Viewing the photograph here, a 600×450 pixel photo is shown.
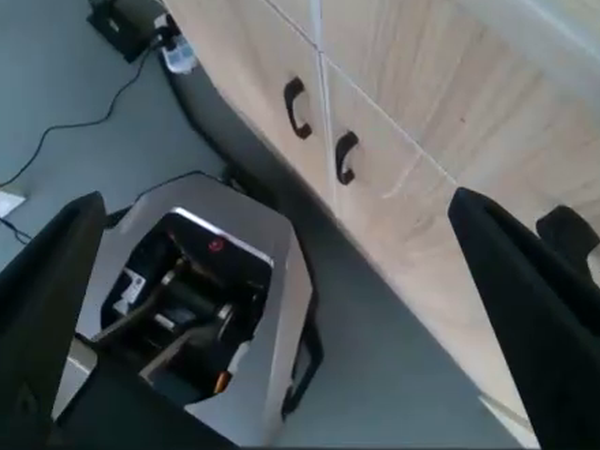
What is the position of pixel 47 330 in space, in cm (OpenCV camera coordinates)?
(-4.7, 2.0, 7.9)

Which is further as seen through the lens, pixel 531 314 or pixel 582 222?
pixel 582 222

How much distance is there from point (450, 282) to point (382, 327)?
469mm

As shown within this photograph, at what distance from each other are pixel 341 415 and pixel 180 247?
493 mm

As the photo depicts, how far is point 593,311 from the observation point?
8.9 centimetres

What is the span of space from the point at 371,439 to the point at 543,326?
977 mm

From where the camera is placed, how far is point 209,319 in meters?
0.915

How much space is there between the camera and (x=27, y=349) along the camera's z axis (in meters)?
0.071

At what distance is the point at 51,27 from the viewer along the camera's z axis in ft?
3.628

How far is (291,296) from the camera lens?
93.2cm

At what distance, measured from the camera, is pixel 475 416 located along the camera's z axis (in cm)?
95.4

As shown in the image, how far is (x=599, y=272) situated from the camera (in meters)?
0.232

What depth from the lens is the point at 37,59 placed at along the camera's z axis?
3.565 ft

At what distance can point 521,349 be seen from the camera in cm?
9.7

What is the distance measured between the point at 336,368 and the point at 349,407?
8.3cm

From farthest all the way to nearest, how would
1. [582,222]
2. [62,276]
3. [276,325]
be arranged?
[276,325], [582,222], [62,276]

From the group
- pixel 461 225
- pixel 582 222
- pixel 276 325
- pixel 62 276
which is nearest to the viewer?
pixel 62 276

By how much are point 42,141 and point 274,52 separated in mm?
886

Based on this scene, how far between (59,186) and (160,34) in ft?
1.483

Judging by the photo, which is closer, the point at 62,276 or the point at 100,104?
the point at 62,276

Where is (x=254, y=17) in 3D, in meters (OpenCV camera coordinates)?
(-0.042, -0.189, 0.400)

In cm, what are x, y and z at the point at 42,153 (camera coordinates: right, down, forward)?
(-64.9, -18.1, 105.5)
